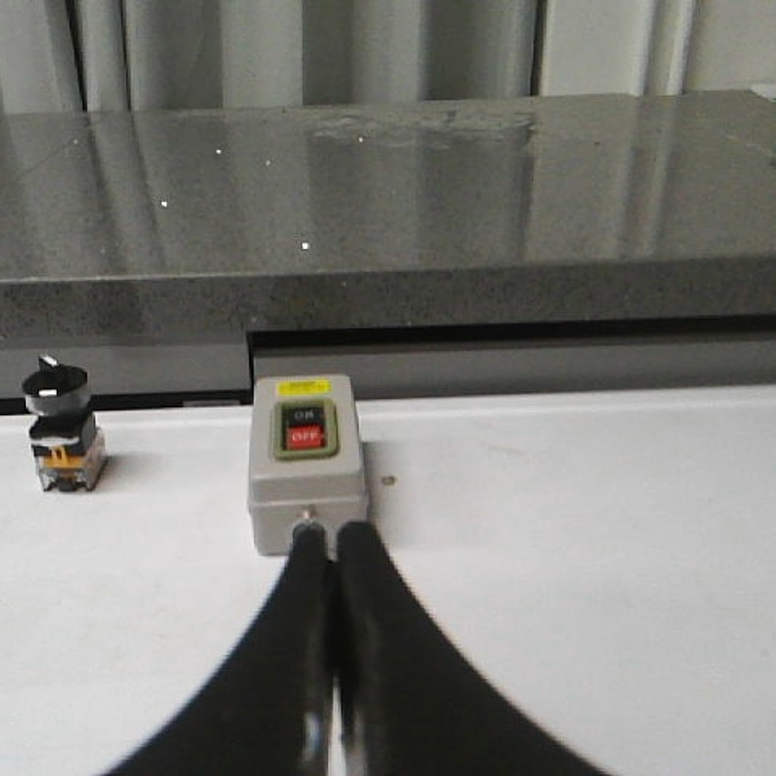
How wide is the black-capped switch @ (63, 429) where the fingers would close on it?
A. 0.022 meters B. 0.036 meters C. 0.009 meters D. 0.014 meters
B
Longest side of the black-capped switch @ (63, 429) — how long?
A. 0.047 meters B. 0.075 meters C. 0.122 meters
B
